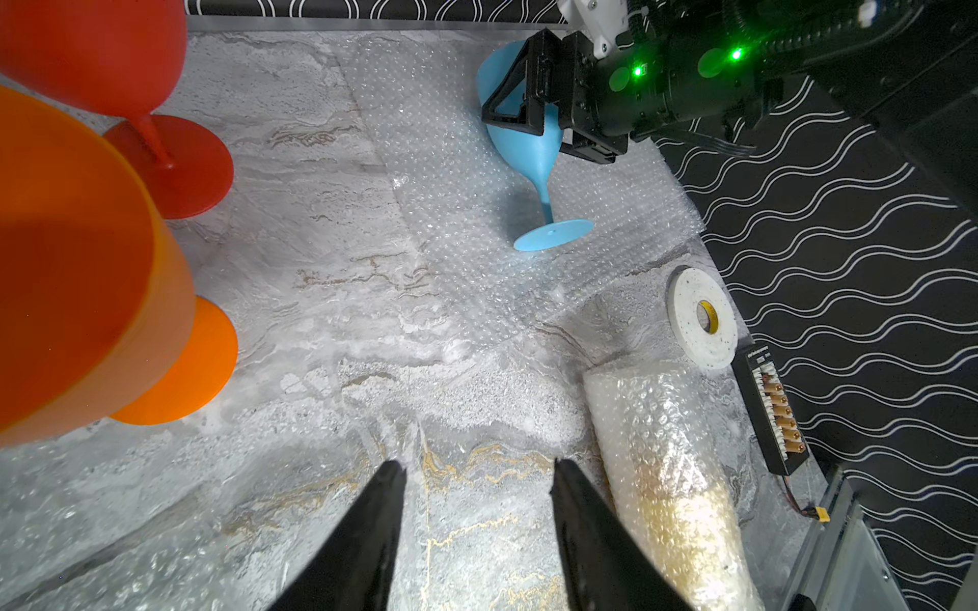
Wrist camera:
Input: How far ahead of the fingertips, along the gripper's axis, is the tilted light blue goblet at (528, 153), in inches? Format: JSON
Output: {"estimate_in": 11}
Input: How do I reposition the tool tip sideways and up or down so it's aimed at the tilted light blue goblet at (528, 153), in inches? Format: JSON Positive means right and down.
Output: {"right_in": 2, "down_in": -2}
